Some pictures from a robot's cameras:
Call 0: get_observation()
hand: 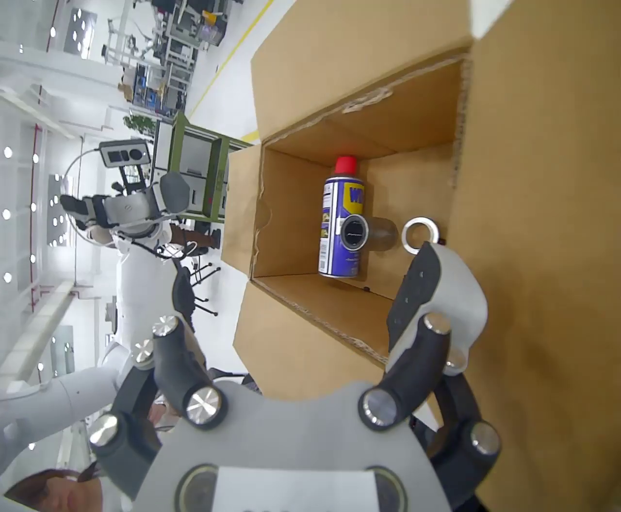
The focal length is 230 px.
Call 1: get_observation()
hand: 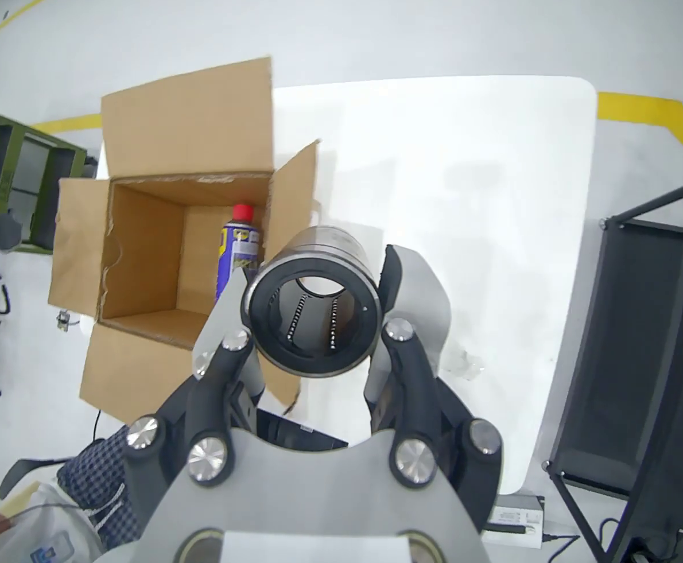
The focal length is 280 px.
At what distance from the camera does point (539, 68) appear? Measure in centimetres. I'd say 91.8 centimetres.
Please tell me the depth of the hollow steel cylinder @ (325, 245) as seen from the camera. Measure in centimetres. 10.0 centimetres or so.
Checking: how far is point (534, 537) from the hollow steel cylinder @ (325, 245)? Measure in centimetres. 121.8 centimetres
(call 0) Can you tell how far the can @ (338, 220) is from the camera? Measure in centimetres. About 35.6 centimetres from the camera.
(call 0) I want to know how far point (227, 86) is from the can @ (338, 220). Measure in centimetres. ~394.6 centimetres
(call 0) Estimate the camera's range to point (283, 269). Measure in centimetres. Close to 43.1 centimetres.
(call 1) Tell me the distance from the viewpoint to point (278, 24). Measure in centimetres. Depth: 122.6 centimetres.
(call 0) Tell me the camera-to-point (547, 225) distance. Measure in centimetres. It's 10.5 centimetres away.
